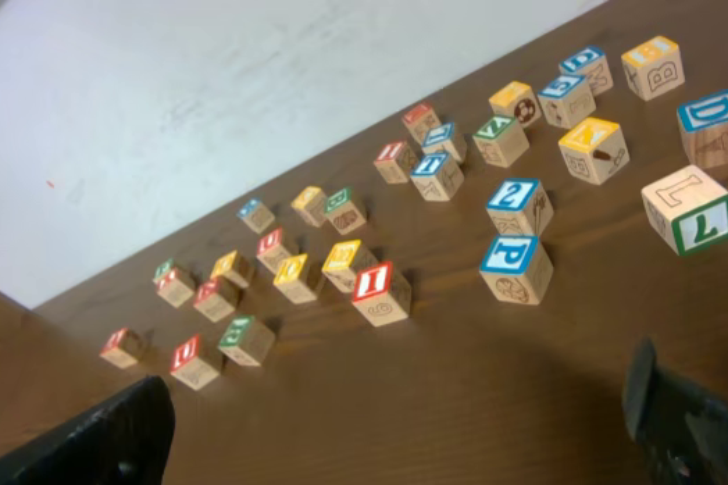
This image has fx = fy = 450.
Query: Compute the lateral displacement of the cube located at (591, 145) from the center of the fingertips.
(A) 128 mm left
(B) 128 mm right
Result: (B) 128 mm right
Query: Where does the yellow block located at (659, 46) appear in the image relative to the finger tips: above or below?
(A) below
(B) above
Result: (B) above
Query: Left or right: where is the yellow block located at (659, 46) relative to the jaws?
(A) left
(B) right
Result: (B) right
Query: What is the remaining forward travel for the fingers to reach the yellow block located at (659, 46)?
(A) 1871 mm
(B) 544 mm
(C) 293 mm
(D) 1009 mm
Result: (C) 293 mm
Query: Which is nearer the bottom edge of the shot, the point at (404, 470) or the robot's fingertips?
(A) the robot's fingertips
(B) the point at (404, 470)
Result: (B) the point at (404, 470)
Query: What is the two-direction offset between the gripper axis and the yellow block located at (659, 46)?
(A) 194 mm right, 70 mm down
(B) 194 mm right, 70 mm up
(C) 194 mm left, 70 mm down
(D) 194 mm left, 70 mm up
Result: (B) 194 mm right, 70 mm up
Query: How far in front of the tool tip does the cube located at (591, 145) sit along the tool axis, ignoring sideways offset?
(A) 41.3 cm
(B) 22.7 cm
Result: (B) 22.7 cm
